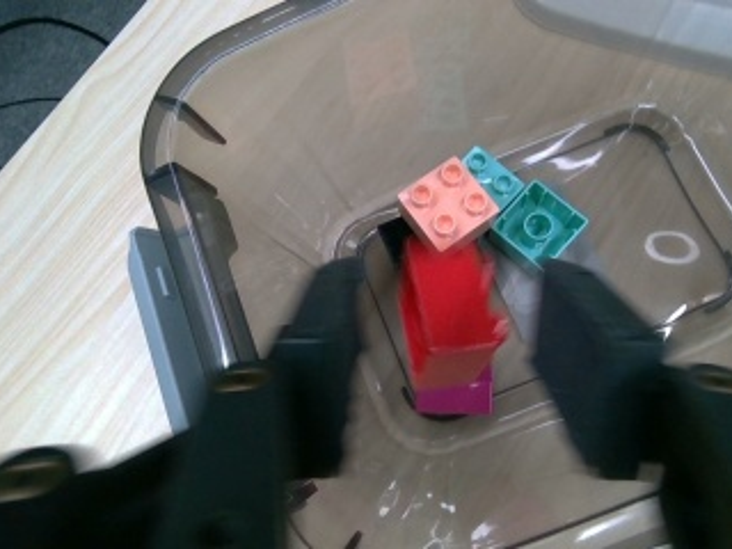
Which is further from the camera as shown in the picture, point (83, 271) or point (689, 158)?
point (83, 271)

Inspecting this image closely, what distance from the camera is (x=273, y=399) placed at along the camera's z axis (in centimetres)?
6.8

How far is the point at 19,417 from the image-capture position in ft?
0.912

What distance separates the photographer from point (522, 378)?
23.4 cm

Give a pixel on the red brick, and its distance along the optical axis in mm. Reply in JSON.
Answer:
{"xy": [444, 307], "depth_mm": 187}

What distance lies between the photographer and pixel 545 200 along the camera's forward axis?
9.02 inches

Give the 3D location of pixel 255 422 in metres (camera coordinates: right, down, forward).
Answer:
(-0.014, 0.019, 0.064)

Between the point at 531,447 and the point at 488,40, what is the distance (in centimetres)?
22.0

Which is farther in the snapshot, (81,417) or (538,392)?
(81,417)

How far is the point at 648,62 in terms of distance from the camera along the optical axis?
255 millimetres

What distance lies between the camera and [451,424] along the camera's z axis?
23.6 centimetres

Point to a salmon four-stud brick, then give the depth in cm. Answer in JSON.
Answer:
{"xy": [449, 204], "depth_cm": 20.5}

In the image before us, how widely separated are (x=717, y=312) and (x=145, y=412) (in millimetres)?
290

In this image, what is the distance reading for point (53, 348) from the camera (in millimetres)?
283

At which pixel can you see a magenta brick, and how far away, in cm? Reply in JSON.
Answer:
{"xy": [456, 399], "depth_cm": 20.4}

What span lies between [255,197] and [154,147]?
49mm

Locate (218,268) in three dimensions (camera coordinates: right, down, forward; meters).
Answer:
(-0.041, -0.002, 0.145)

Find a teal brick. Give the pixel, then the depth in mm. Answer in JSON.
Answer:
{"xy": [538, 225], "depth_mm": 231}

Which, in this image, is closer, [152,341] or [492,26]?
[152,341]

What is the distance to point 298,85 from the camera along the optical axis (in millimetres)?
230

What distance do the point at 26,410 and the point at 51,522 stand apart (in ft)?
0.896
